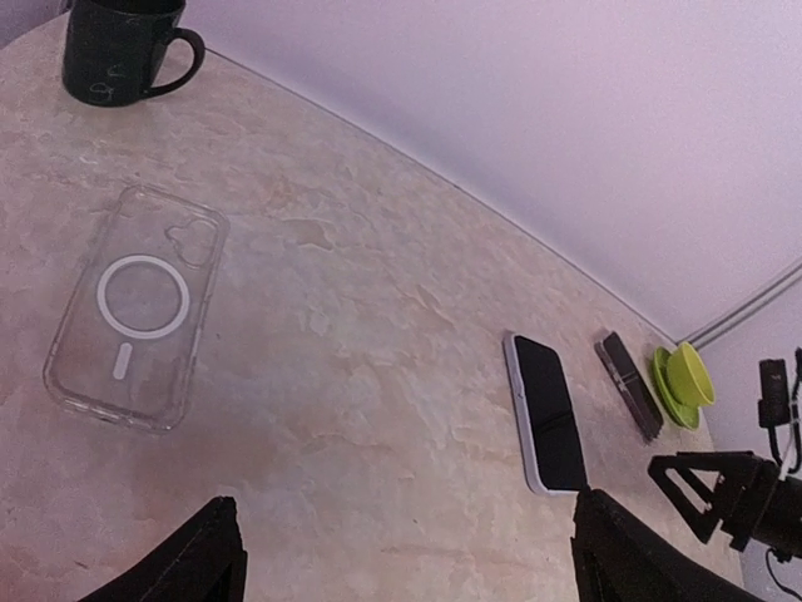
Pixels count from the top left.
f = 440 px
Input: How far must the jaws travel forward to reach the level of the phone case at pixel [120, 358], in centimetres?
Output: 10
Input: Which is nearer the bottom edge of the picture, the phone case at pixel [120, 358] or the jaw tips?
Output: The jaw tips
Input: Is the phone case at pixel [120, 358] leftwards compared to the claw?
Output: Yes
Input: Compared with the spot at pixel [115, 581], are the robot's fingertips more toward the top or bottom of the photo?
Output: Top
